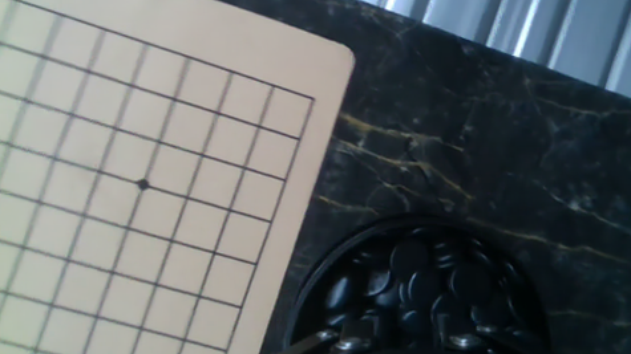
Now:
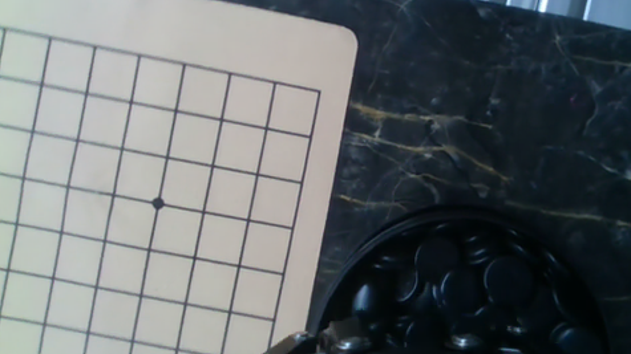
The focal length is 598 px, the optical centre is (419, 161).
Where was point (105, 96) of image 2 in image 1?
[107, 76]
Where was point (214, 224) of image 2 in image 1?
[196, 210]
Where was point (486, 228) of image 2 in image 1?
[456, 236]
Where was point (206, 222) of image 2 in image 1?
[188, 207]
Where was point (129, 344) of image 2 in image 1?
[93, 319]
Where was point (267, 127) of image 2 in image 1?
[260, 126]
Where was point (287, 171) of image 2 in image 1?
[273, 168]
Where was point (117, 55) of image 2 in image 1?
[125, 40]
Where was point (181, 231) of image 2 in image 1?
[162, 213]
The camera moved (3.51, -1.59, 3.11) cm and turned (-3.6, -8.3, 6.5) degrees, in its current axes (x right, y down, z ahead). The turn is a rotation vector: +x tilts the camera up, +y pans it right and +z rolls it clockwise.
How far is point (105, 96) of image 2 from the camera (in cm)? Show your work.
Same point in image 1: (107, 76)
Lens distortion: small
Without the rotation = (107, 76) rotated by (3.6, 8.3, -6.5) degrees = (199, 73)
Disparity in x = 199 - 105 = 94 px
Pixels from centre = 199 - 419 = -220 px
Depth = (focal length * move right - pixels from centre * move ahead) / disparity = (598 * 3.51 - (-220) * 3.11) / 94 = (2098.98 - (-684.2)) / 94 = 2783.18 / 94 = 29.6 cm
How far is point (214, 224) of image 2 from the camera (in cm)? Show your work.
Same point in image 1: (196, 210)
Lens distortion: small
Without the rotation = (196, 210) rotated by (3.6, 8.3, -6.5) degrees = (295, 190)
Disparity in x = 295 - 214 = 81 px
Pixels from centre = 295 - 419 = -124 px
Depth = (focal length * move right - pixels from centre * move ahead) / disparity = (598 * 3.51 - (-124) * 3.11) / 81 = (2098.98 - (-385.64)) / 81 = 2484.62 / 81 = 30.7 cm
